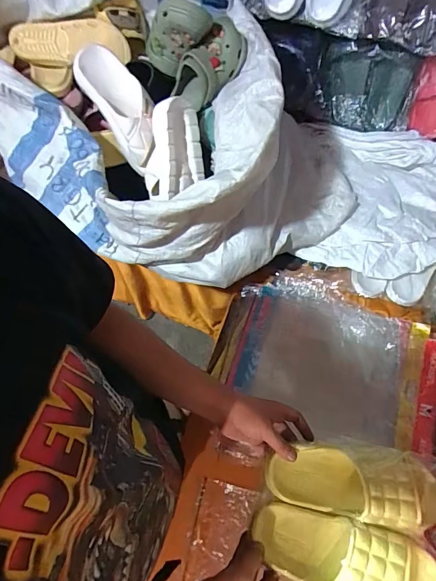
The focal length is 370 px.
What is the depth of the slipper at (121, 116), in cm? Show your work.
Edge pixels: (83, 48), (151, 154)
Actual size across the view ≈ 25.3 cm
Size in pixels = √((151 − 83)² + (154 − 48)²) = 126 px
Depth = focal length × actual size / size in pixels = 370 × 25.3 / 126 = 74.3 cm
